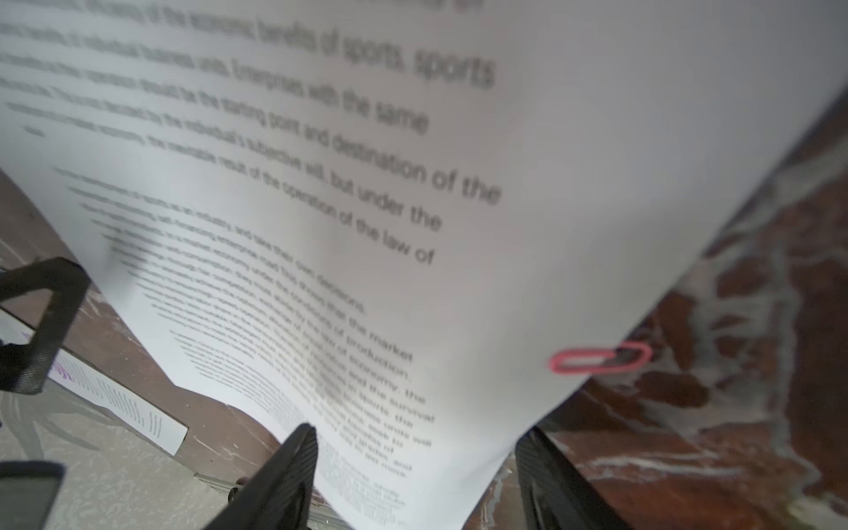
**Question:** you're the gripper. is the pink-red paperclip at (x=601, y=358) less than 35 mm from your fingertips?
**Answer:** nope

